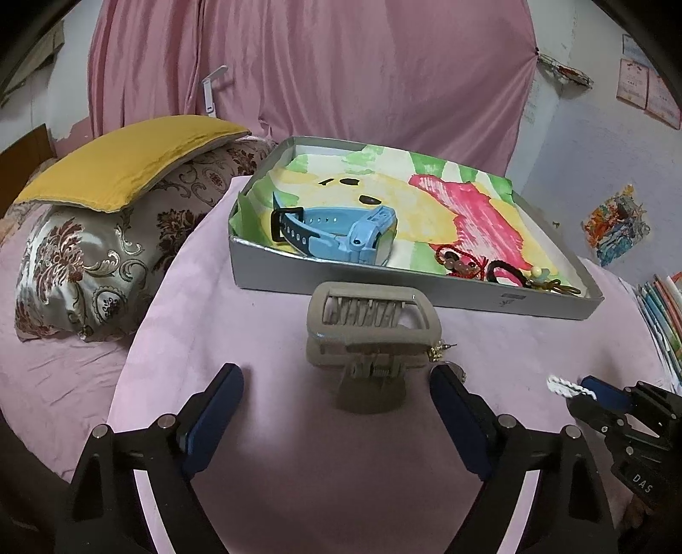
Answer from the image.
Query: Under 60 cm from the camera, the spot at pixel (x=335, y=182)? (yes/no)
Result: Yes.
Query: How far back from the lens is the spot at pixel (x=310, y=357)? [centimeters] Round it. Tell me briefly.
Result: About 13 cm from the camera.
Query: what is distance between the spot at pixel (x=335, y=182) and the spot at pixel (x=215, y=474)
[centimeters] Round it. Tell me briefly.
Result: Looks like 28 cm.
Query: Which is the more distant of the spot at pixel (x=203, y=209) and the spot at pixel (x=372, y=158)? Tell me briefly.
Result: The spot at pixel (x=203, y=209).
